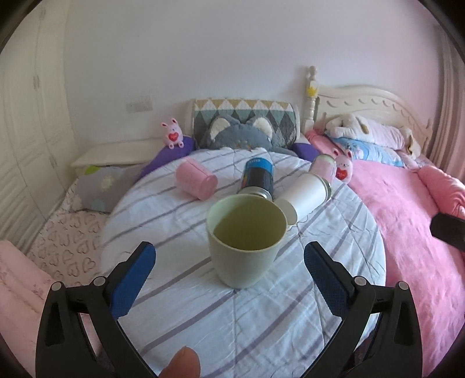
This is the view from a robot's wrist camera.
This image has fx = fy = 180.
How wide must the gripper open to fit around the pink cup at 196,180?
approx. 6.0 centimetres
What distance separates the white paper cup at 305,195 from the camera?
approx. 28.3 centimetres
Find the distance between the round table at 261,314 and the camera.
approx. 17.5 centimetres
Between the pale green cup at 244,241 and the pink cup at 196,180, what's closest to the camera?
the pale green cup
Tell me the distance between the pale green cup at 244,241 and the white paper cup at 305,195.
approx. 13.7 centimetres
